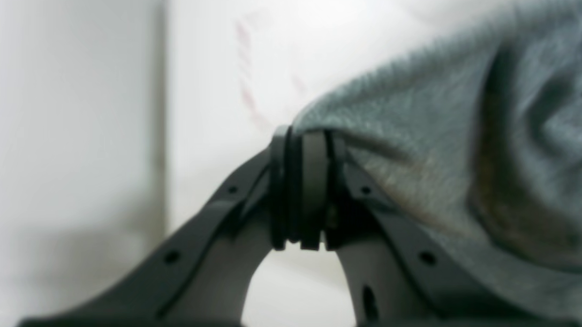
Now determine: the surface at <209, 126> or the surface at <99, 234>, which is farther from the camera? The surface at <99, 234>.
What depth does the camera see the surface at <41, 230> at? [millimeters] ~429 millimetres.
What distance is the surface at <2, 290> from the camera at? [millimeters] ~384 millimetres.
